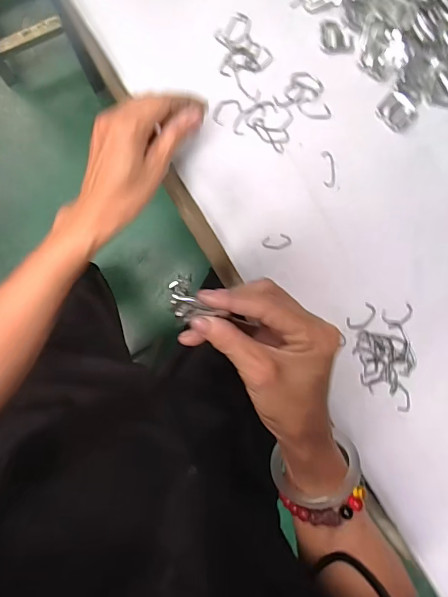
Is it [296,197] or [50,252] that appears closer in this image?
[50,252]

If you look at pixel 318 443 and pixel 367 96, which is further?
pixel 367 96

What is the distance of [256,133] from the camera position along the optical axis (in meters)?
0.399

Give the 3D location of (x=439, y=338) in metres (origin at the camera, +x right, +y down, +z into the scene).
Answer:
(0.217, 0.039, 0.425)

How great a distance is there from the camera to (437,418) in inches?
16.74

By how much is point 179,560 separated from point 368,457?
24.1cm

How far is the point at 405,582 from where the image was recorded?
1.071 ft

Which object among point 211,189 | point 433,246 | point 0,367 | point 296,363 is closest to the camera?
point 296,363

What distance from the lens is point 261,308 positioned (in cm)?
24.8

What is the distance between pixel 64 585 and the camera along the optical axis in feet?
0.725

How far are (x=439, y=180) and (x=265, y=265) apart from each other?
0.200 metres

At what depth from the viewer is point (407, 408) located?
1.381 ft

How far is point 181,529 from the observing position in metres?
0.272

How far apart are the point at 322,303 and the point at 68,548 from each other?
292 mm

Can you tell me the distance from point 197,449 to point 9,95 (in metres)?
1.191

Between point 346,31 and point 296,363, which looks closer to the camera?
point 296,363

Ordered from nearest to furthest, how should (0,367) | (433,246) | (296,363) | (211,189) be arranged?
(296,363) → (0,367) → (211,189) → (433,246)

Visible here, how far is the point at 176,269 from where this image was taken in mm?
1182

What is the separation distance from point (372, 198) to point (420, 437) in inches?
9.64

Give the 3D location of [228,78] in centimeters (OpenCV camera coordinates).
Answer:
(0.4, -21.9, 39.3)

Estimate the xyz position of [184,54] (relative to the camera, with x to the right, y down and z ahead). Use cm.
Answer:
(-3.9, -24.3, 38.8)

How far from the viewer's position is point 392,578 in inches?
12.49

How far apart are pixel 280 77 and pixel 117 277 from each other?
822 mm
